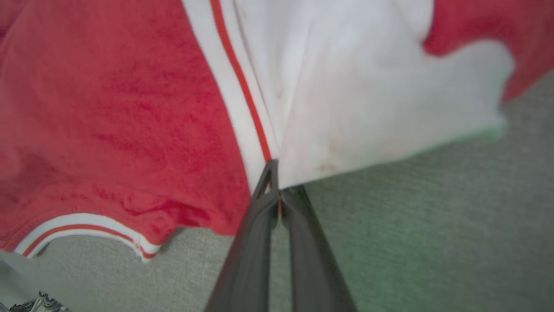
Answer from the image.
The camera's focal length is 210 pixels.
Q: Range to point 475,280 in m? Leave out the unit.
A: 0.086
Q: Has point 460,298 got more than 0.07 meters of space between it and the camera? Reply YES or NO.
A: YES
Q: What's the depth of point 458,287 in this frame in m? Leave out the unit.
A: 0.090
